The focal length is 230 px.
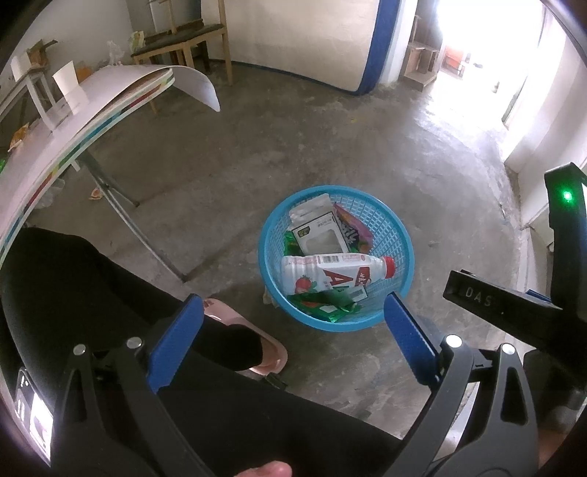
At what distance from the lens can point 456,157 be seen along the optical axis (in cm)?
83.3

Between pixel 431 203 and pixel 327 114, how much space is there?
61.0cm

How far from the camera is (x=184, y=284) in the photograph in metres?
0.573

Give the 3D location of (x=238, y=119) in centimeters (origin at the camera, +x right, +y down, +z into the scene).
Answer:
(-26.0, -54.1, 91.4)

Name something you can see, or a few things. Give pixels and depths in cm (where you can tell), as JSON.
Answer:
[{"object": "wooden bench", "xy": [180, 40]}, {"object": "blue basket", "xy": [400, 235], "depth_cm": 38.5}, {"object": "small scrap", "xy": [95, 193]}]

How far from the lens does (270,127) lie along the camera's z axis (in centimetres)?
87.5

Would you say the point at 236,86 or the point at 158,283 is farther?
the point at 236,86

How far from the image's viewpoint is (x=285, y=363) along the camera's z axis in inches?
18.06

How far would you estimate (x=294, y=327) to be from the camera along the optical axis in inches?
20.66

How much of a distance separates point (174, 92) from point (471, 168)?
1.818 m

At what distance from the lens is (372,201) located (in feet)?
1.371

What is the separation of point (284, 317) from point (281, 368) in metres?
0.132

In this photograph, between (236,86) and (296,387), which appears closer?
(296,387)

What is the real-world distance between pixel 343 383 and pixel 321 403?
0.242 feet

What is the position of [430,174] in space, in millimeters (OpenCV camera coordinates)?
(545, -248, 763)

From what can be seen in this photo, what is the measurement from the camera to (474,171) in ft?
2.607

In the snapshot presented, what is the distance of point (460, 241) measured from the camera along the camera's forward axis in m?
0.622

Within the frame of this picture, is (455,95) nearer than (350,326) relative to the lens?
No
